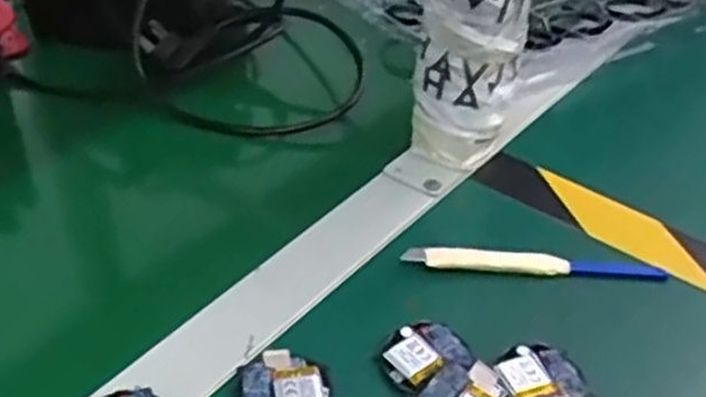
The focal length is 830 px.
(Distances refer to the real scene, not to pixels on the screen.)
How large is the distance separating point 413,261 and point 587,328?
0.307ft

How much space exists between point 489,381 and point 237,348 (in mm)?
120

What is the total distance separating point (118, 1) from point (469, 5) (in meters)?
0.277

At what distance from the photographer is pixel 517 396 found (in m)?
0.377

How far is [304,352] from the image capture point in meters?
0.391

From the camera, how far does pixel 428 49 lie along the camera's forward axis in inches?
19.05

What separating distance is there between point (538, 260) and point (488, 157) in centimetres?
9.9

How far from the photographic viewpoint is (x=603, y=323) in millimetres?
417

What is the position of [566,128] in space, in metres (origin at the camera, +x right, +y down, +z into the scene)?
(0.191, -0.062, 0.751)

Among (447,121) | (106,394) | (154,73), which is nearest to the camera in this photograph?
(106,394)

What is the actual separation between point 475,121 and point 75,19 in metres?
0.326

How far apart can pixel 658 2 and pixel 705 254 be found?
30.2cm

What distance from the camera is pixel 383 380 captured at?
1.257 feet

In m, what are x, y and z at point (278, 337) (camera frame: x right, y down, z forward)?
(-0.036, 0.067, 0.398)

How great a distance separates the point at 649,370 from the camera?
0.401 meters

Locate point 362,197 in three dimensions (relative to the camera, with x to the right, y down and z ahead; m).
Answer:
(0.006, 0.000, 0.504)

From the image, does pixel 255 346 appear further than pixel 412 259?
No

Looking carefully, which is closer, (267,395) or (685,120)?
(267,395)

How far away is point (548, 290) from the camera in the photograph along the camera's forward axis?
1.429ft

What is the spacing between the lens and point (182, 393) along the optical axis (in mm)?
369

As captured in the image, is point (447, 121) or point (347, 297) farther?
point (447, 121)

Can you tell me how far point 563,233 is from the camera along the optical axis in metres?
0.488

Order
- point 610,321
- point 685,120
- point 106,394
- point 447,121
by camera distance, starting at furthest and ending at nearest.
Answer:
point 685,120
point 447,121
point 610,321
point 106,394
